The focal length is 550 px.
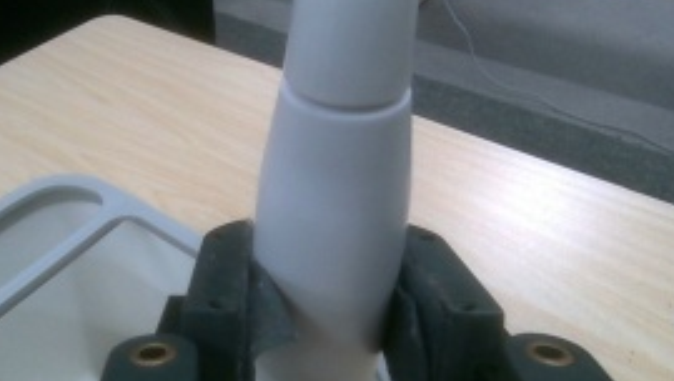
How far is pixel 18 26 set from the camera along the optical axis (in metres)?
1.023

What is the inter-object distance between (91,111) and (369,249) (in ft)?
1.257

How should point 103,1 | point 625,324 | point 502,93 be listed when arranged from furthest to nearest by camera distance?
point 502,93, point 103,1, point 625,324

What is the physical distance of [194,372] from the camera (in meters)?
0.063

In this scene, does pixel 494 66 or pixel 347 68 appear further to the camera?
pixel 494 66

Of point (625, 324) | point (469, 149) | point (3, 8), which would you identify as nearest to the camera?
point (625, 324)

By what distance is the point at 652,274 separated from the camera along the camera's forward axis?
311 millimetres

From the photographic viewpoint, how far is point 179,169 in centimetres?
35.9

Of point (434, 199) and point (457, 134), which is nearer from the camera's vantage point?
point (434, 199)

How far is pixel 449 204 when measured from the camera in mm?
345

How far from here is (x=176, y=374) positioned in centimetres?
6.2

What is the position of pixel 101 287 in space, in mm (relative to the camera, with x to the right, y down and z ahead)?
(-89, 37, 196)

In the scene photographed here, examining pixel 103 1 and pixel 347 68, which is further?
pixel 103 1

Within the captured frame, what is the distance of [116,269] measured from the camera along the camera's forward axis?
0.194 metres

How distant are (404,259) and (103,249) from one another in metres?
0.123

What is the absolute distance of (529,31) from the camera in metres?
1.946

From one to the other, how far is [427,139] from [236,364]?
1.101 ft

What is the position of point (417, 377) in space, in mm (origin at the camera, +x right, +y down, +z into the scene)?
(12, 28, 81)

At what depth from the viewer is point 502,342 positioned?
0.245 ft

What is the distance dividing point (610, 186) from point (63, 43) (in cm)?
45.4

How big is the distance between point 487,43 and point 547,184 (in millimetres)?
1623

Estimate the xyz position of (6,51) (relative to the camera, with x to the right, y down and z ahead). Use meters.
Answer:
(-0.647, -0.275, 1.010)

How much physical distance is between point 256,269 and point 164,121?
13.23 inches
